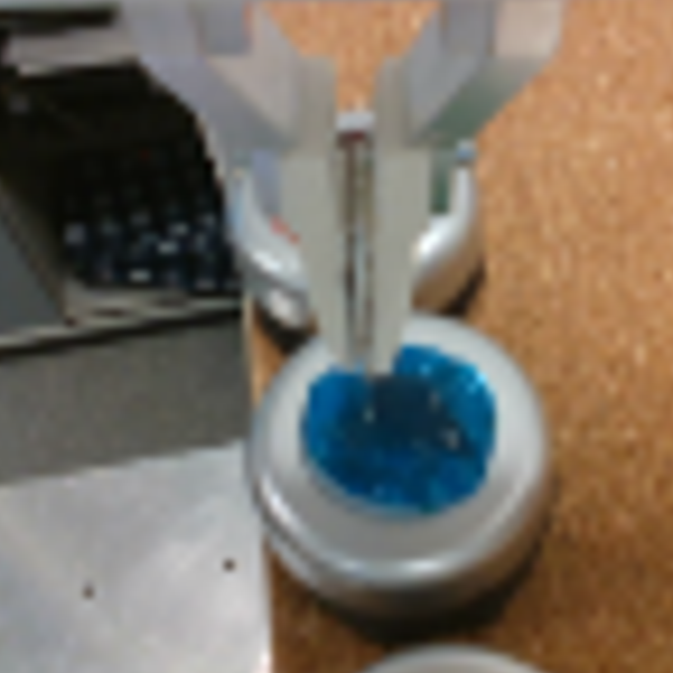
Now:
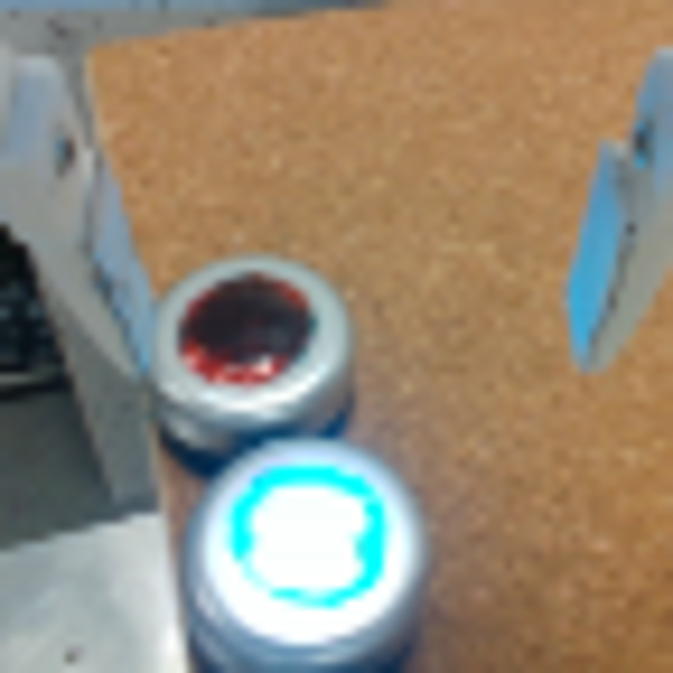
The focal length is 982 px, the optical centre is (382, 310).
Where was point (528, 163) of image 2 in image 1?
out of view
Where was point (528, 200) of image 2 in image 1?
out of view
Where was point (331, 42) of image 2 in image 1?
out of view
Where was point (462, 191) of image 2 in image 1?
[636, 50]
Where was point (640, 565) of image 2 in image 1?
out of view
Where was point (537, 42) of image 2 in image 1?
out of view
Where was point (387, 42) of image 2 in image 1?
out of view
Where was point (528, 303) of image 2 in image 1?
out of view
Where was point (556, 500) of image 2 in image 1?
out of view
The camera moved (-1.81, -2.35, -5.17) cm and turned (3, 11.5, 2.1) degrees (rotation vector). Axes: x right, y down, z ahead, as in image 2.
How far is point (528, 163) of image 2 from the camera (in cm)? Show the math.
Match in image 1: out of view, so can't triangulate
Estimated depth: about 41.2 cm
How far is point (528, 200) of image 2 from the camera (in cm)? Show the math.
Match in image 1: out of view, so can't triangulate
Estimated depth: about 39.8 cm
